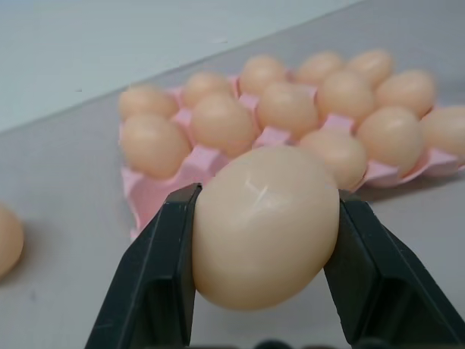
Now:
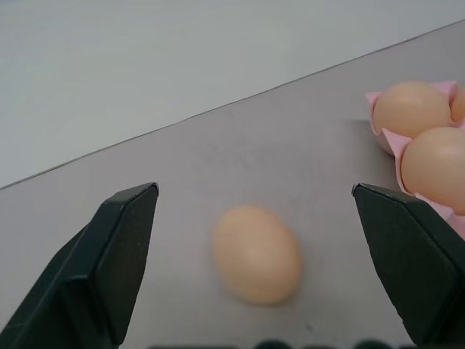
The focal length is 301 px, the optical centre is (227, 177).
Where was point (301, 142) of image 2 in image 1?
[72, 142]
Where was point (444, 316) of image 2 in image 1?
on the gripper
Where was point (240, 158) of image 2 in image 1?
[10, 163]
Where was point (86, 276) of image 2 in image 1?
on the gripper
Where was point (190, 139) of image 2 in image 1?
out of view
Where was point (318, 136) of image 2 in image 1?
[88, 136]
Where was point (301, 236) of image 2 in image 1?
[44, 216]
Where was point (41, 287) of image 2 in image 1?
on the gripper
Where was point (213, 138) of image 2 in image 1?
out of view
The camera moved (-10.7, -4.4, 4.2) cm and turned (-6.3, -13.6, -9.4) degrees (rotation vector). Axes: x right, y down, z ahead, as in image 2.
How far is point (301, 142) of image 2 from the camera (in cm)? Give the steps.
In image 1: (72, 142)
Lens distortion: small
Corrected for the turn = (72, 142) rotated by (6.3, 13.6, 9.4) degrees = (161, 94)
Disparity in x = 161 - 301 = -140 px
Pixels from centre = 161 - 227 = -66 px
Depth = (focal length * move right - pixels from centre * move ahead) / disparity = (301 * (-10.7) - (-66) * 4.2) / (-140) = (-3220.7 - (-277.2)) / (-140) = -2943.5 / (-140) = 21.0 cm
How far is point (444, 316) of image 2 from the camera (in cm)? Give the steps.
In image 1: it moves with the camera, so can't triangulate
Depth by eye ≈ 6.3 cm
